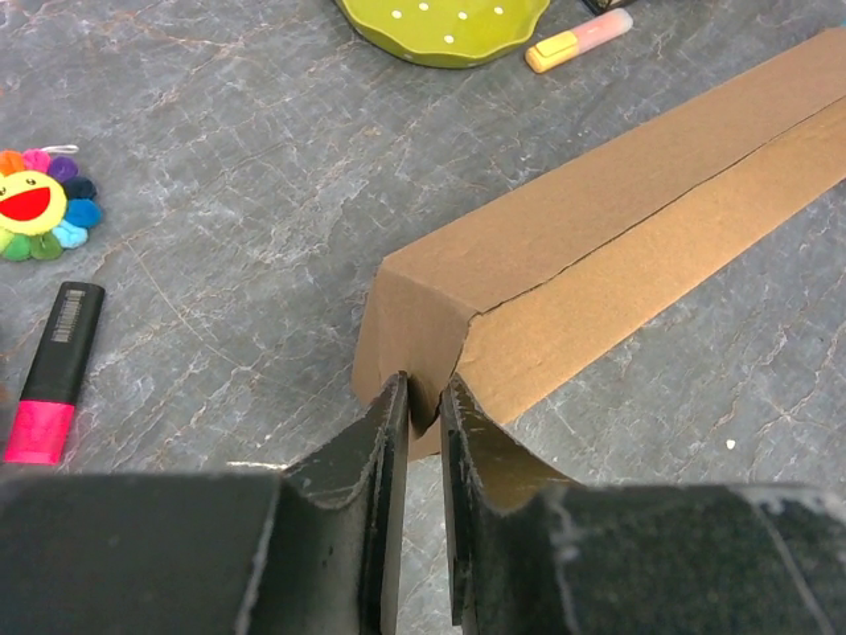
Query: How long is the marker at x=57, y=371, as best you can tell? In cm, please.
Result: 10.4 centimetres
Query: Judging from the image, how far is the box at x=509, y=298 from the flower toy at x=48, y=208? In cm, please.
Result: 31.3 centimetres
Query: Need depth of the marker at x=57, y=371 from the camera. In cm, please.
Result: 28.9 centimetres
